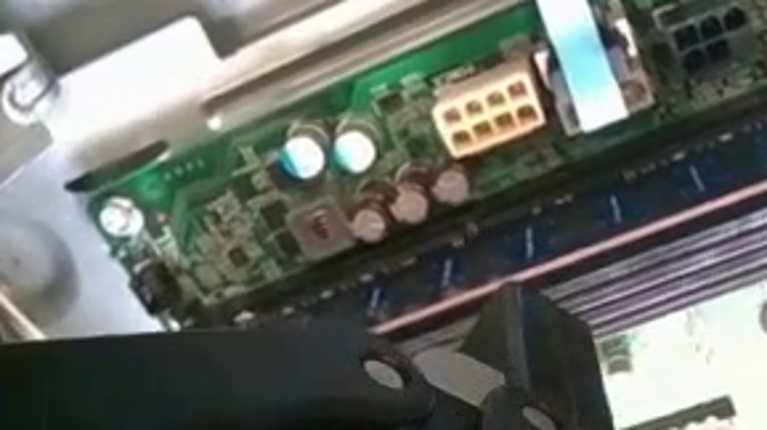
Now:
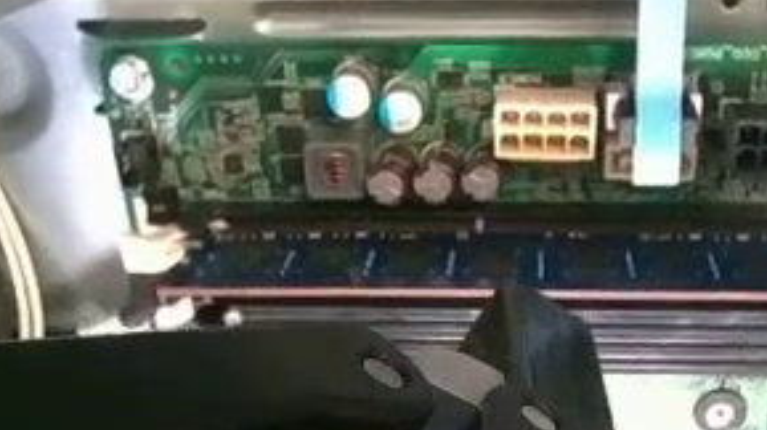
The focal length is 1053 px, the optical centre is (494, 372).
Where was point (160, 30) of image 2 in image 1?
[132, 164]
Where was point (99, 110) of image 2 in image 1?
[111, 255]
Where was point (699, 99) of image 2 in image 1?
[624, 23]
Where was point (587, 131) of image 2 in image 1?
[529, 98]
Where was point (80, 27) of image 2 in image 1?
[69, 189]
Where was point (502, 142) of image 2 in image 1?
[455, 141]
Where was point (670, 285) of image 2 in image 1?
[663, 213]
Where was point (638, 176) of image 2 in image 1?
[587, 123]
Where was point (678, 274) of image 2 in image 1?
[664, 201]
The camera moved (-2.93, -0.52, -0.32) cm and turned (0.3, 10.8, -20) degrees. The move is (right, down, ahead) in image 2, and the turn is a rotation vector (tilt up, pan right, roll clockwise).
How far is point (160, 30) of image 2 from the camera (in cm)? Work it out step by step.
Match in image 1: (132, 164)
Lens distortion: small
Corrected for the turn = (132, 164) rotated by (-0.3, -10.8, 20) degrees = (0, -3)
Disparity in x = 0 - 160 = -160 px
Pixels from centre = 0 - 494 = -494 px
Depth = (focal length * move right - pixels from centre * move ahead) / disparity = (1053 * (-2.93) - (-494) * (-0.32)) / (-160) = (-3085.29 - 158.08) / (-160) = -3243.37 / (-160) = 20.3 cm
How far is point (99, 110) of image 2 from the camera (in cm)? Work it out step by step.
Match in image 1: (111, 255)
Lens distortion: small
Corrected for the turn = (111, 255) rotated by (-0.3, -10.8, 20) degrees = (-58, 79)
Disparity in x = -58 - 99 = -157 px
Pixels from centre = -58 - 494 = -552 px
Depth = (focal length * move right - pixels from centre * move ahead) / disparity = (1053 * (-2.93) - (-552) * (-0.32)) / (-157) = (-3085.29 - 176.64) / (-157) = -3261.93 / (-157) = 20.8 cm
